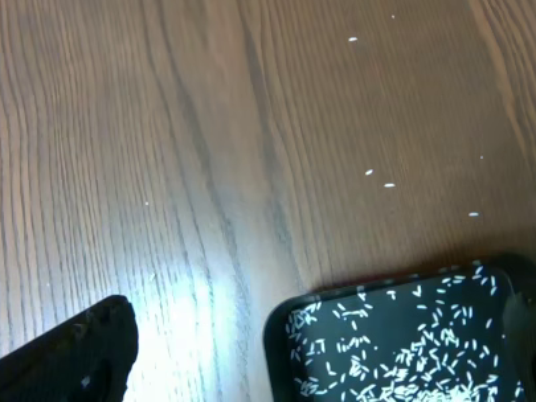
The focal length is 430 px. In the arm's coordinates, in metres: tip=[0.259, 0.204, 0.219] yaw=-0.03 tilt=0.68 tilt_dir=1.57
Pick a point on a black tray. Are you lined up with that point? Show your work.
Black tray: at (388, 320)
Spot straight below the gripper: (323, 277)
Gap right in the image ≈ 0.048 m
Gap up in the image ≈ -0.030 m
Image right, in the arm's axes = (cos(yaw), sin(yaw)) = (cos(-0.03), sin(-0.03)) = (1.000, -0.030)
Image up, in the arm's axes = (-sin(yaw), cos(yaw)) = (0.030, 1.000)
Move = gap right × image right + gap up × image up = 0.048 × (1.000, -0.030) + (-0.030) × (0.030, 1.000) = (0.047, -0.031) m
Target = tip + move = (0.259, 0.204) + (0.047, -0.031) = (0.306, 0.173) m
Length of the move = √(0.047² + (-0.031)²) = 0.056 m
Lined up (within 0.02 m)? 0.056 ≥ 0.02, so no
